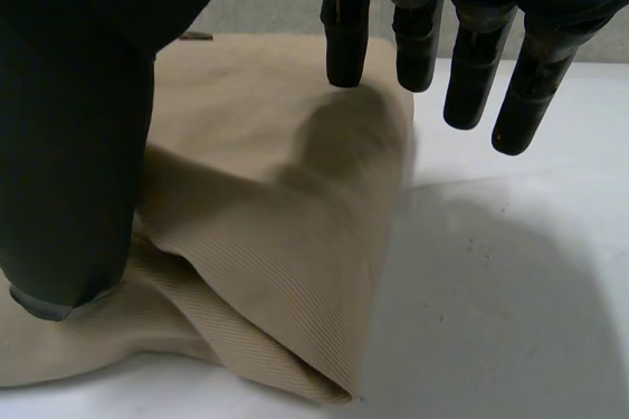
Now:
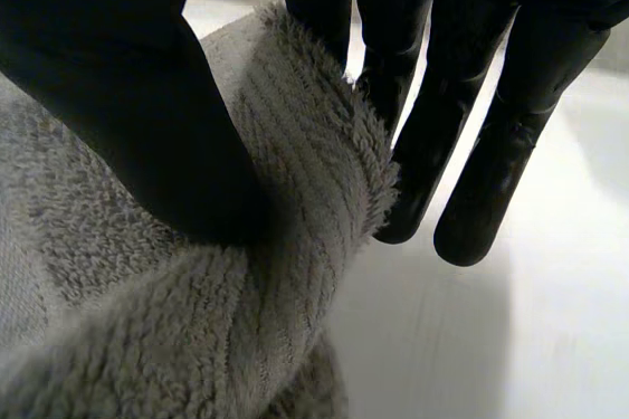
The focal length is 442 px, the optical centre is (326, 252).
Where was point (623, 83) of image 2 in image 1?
out of view
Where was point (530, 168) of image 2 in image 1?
[584, 137]
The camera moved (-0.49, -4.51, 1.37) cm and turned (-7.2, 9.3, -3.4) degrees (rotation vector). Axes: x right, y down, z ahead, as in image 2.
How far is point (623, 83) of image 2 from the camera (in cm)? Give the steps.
Match in image 1: out of view, so can't triangulate
Depth by eye ≈ 49.0 cm
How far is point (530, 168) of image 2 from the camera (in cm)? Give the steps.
Match in image 1: (584, 137)
Lens distortion: small
With the camera's turn undone = (584, 137) rotated by (7.2, -9.3, 3.4) degrees = (510, 100)
Shift in y = 100 - 168 = -68 px
Pixels from centre = 100 - 252 = -152 px
Depth = (focal length * move down - pixels from centre * move ahead) / shift = (442 * (-4.51) - (-152) * 1.37) / (-68) = (-1993.42 - (-208.24)) / (-68) = -1785.18 / (-68) = 26.3 cm
